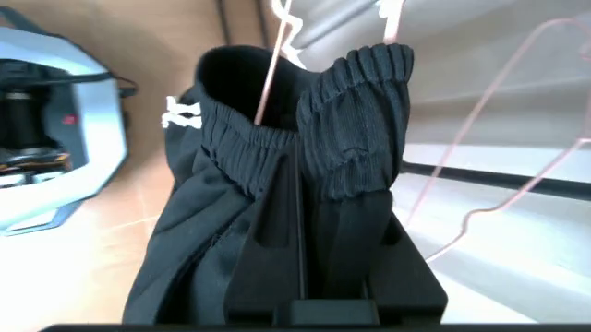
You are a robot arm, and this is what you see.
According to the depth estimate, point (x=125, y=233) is 119.9 cm from the camera.
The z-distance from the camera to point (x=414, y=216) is 100.0 cm.
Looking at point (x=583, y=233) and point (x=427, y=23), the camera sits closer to point (x=583, y=233).
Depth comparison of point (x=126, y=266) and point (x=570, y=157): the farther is point (x=126, y=266).
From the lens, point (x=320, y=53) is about 129.0 cm away.
